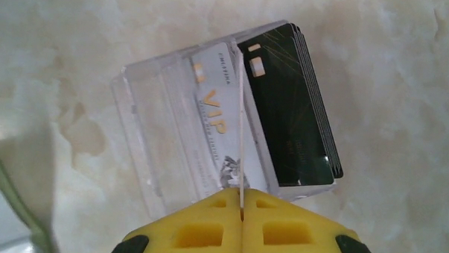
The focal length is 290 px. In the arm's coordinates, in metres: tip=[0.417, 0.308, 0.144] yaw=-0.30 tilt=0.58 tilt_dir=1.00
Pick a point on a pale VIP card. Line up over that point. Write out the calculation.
Pale VIP card: pixel (217, 125)
Where the gripper would land: (213, 166)
Gap right in the picture ≈ 0.002 m
Gap up in the picture ≈ 0.026 m
Picture right, in the arm's axes = (cos(yaw), sin(yaw)) = (cos(-0.30), sin(-0.30)) = (0.955, -0.296)
Picture up, in the arm's axes = (-sin(yaw), cos(yaw)) = (0.296, 0.955)
Move = gap right × picture right + gap up × picture up = 0.002 × (0.955, -0.296) + 0.026 × (0.296, 0.955) = (0.010, 0.024) m
Goal = tip + move = (0.417, 0.308) + (0.010, 0.024) = (0.427, 0.332) m
Length of the move = √(0.010² + 0.024²) = 0.026 m
Lined up to begin with (within 0.02 m)? 0.026 ≥ 0.02, so no
